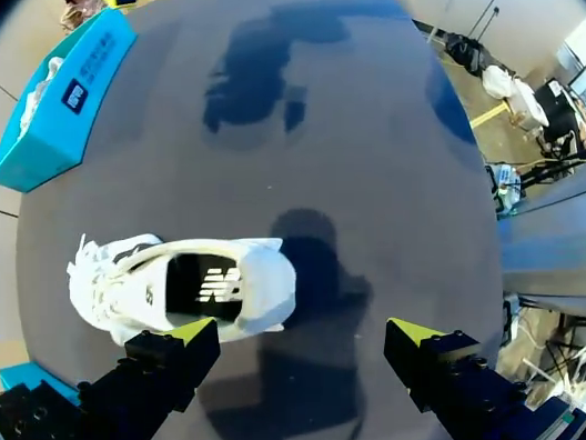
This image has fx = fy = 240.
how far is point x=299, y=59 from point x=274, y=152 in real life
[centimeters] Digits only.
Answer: 17.0
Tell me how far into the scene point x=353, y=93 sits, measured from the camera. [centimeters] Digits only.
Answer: 27.7
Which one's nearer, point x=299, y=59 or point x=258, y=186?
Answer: point x=258, y=186
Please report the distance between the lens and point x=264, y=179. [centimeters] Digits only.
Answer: 25.4
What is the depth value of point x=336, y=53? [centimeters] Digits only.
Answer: 29.5
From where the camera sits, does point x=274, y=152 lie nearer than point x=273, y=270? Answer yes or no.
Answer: No.
